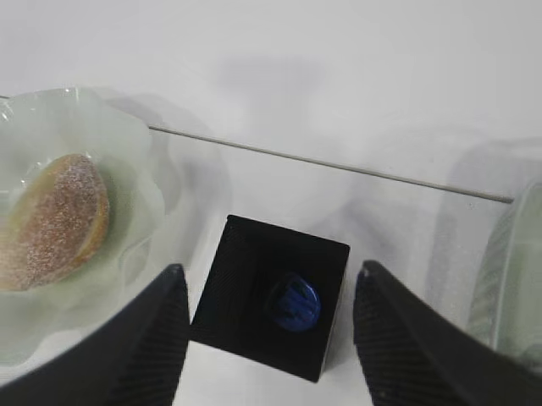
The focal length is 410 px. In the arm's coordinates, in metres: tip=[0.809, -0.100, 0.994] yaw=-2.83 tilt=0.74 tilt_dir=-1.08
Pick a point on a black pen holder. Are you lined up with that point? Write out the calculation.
Black pen holder: at (272, 295)
Spot straight below the gripper: (304, 296)
Error right in the image ≈ -0.024 m
Error up in the image ≈ 0.000 m
Image right, in the arm's axes = (cos(yaw), sin(yaw)) = (cos(-2.83), sin(-2.83)) = (-0.952, -0.307)
Image up, in the arm's axes = (-sin(yaw), cos(yaw)) = (0.307, -0.952)
Move = error right × image right + error up × image up = -0.024 × (-0.952, -0.307) + 0.000 × (0.307, -0.952) = (0.023, 0.007) m
Goal = tip + move = (0.809, -0.100) + (0.023, 0.007) = (0.832, -0.093) m
Length of the move = √(0.023² + 0.007²) = 0.024 m
Lined up (within 0.02 m)? 0.024 ≥ 0.02, so no
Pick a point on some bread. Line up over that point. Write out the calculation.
Bread: at (52, 219)
Spot straight below the gripper: (304, 296)
Error right in the image ≈ -0.180 m
Error up in the image ≈ 0.057 m
Image right, in the arm's axes = (cos(yaw), sin(yaw)) = (cos(-2.83), sin(-2.83)) = (-0.952, -0.307)
Image up, in the arm's axes = (-sin(yaw), cos(yaw)) = (0.307, -0.952)
Move = error right × image right + error up × image up = -0.180 × (-0.952, -0.307) + 0.057 × (0.307, -0.952) = (0.189, 0.001) m
Goal = tip + move = (0.809, -0.100) + (0.189, 0.001) = (0.998, -0.099) m
Length of the move = √(0.189² + 0.001²) = 0.189 m
Lined up before moving (within 0.02 m)? 0.189 ≥ 0.02, so no
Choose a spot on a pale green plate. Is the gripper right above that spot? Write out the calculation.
Pale green plate: at (145, 182)
Spot straight below the gripper: (304, 296)
Error right in the image ≈ -0.121 m
Error up in the image ≈ 0.088 m
Image right, in the arm's axes = (cos(yaw), sin(yaw)) = (cos(-2.83), sin(-2.83)) = (-0.952, -0.307)
Image up, in the arm's axes = (-sin(yaw), cos(yaw)) = (0.307, -0.952)
Move = error right × image right + error up × image up = -0.121 × (-0.952, -0.307) + 0.088 × (0.307, -0.952) = (0.142, -0.047) m
Goal = tip + move = (0.809, -0.100) + (0.142, -0.047) = (0.951, -0.147) m
Length of the move = √(0.142² + (-0.047)²) = 0.150 m
Lined up (within 0.02 m)? 0.150 ≥ 0.02, so no
